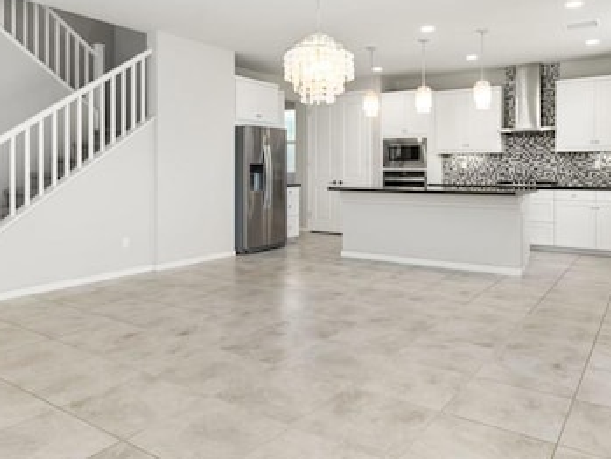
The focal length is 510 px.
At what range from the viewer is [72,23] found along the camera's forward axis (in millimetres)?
6940

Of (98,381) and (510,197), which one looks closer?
(98,381)

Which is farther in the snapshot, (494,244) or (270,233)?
(270,233)

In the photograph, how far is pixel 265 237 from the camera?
7459mm

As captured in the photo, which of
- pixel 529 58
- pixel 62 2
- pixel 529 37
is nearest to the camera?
pixel 62 2

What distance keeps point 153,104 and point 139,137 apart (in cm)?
46

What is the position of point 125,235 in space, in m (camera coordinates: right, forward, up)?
(-1.99, 5.76, -0.05)

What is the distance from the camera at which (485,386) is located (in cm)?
280

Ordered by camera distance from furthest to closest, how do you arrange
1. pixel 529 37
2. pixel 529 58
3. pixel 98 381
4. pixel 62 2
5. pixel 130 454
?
pixel 529 58 → pixel 529 37 → pixel 62 2 → pixel 98 381 → pixel 130 454

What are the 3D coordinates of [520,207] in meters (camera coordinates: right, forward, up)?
(2.34, 5.56, 0.25)

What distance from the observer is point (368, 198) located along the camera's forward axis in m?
6.59

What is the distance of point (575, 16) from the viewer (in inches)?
203

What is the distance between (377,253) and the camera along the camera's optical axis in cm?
659

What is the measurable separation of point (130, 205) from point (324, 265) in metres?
2.35

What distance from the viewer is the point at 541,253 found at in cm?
725

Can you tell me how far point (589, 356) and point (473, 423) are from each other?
4.20 feet

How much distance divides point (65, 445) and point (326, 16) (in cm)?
448

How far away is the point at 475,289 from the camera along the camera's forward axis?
16.3 feet

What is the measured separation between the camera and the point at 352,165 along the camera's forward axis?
8.90 metres

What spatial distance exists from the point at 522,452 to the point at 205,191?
5.20m

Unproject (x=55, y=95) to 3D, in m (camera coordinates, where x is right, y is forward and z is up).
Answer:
(-3.03, 6.16, 1.64)

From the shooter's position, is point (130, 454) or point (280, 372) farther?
point (280, 372)

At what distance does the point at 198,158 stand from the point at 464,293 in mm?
3636
